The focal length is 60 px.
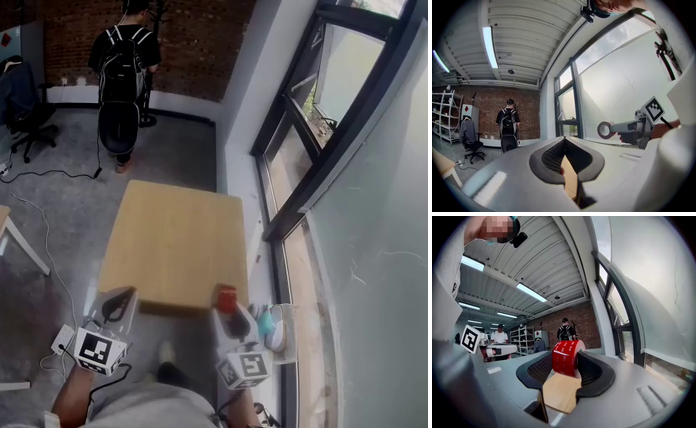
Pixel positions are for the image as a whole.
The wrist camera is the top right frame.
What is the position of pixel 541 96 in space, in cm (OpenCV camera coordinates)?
(-96.2, -40.2, 255.3)

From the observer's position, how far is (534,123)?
2.48m

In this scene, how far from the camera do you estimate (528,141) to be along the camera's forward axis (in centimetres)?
216.7

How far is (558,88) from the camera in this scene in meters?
2.07

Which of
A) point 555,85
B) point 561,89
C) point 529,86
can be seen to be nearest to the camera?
point 561,89

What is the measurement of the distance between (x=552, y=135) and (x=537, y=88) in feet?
6.65

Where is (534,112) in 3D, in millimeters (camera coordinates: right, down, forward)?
(-1310, 311, 2560)

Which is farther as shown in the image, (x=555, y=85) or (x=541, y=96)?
(x=541, y=96)

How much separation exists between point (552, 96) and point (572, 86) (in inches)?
31.94

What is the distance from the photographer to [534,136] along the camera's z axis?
7.702 feet

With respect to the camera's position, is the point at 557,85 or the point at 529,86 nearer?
the point at 557,85

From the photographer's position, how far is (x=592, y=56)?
37.84 inches

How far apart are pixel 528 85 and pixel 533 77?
1.486 feet

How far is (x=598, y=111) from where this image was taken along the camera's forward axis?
33.58 inches

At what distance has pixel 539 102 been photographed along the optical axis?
9.076 ft

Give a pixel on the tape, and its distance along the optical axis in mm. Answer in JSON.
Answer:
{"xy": [604, 130], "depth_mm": 215}

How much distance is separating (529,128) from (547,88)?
5.878ft

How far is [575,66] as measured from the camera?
4.315 ft
